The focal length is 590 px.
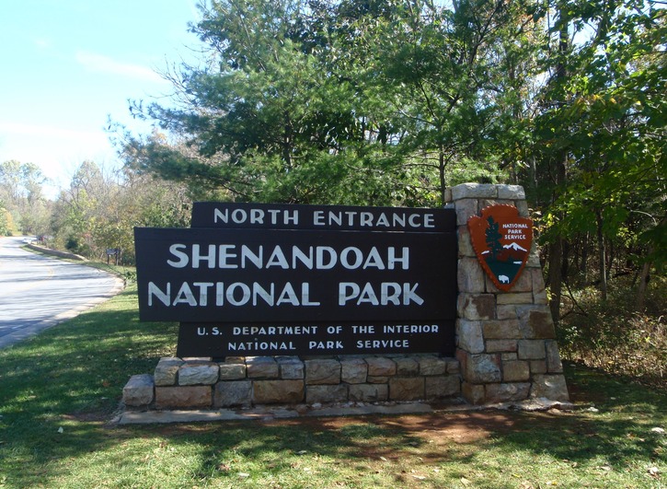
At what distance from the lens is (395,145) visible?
9258 mm

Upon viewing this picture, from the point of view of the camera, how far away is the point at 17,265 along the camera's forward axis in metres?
41.0

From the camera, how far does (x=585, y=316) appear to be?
34.9 feet

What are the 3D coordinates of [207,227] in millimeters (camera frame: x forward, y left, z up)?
(6320, 1349, 187)

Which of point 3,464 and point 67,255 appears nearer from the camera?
point 3,464

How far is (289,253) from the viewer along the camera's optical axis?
21.1 ft

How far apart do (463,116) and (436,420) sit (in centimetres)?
442

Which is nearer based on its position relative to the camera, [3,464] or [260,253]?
[3,464]

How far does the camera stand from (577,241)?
1485 centimetres

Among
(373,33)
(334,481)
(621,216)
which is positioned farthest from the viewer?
(373,33)

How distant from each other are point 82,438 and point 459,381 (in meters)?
3.86

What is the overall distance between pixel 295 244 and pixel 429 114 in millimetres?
3521

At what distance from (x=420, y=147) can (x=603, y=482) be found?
228 inches

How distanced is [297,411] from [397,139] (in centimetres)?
548

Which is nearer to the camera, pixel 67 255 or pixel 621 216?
pixel 621 216

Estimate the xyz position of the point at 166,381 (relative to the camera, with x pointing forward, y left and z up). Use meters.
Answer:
(5.98, 1.69, -1.39)

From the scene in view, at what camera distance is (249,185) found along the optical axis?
990cm

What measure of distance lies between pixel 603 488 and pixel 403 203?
651 cm

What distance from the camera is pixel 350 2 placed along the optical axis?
13.6 meters

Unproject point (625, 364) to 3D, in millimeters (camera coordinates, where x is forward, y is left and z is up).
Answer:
(8258, -4077, -1672)

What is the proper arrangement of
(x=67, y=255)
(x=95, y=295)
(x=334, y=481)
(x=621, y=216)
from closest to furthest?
(x=334, y=481), (x=621, y=216), (x=95, y=295), (x=67, y=255)

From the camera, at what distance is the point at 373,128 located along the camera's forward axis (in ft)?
34.3

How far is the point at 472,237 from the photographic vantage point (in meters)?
6.44
